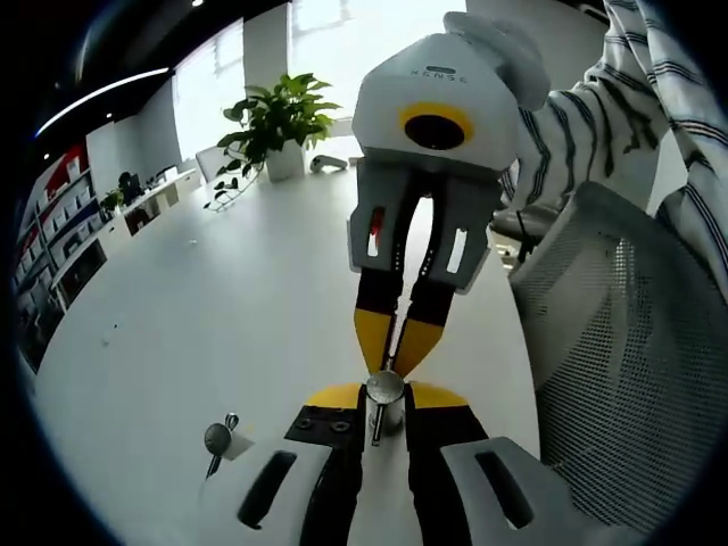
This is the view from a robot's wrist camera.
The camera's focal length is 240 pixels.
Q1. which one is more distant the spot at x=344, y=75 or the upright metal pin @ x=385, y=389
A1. spot at x=344, y=75

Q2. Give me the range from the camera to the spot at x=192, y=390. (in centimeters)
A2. 16.3

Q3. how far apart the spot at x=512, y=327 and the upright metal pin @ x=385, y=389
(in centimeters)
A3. 16.5

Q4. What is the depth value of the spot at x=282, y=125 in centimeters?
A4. 57.5

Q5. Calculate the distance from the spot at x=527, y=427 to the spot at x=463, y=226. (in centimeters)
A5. 16.1

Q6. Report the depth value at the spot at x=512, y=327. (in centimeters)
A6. 21.6

